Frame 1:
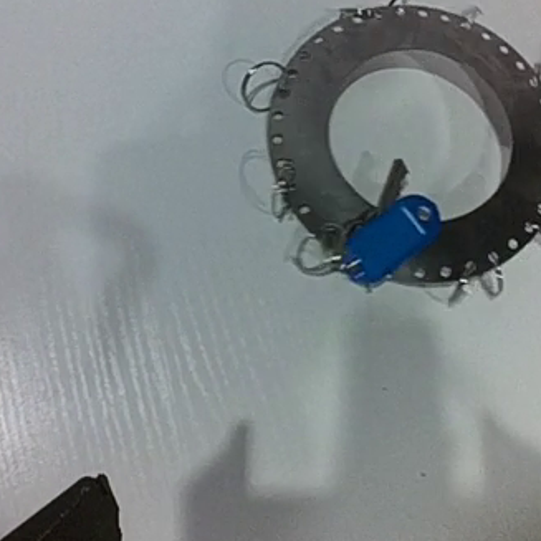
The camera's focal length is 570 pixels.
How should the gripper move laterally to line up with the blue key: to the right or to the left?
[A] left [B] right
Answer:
[B]
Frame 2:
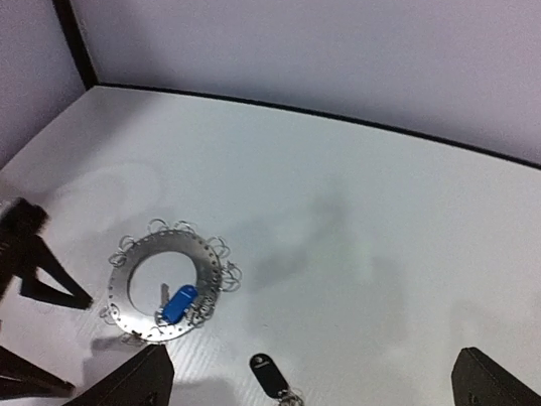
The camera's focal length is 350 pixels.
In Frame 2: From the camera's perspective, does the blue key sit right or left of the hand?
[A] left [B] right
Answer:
[A]
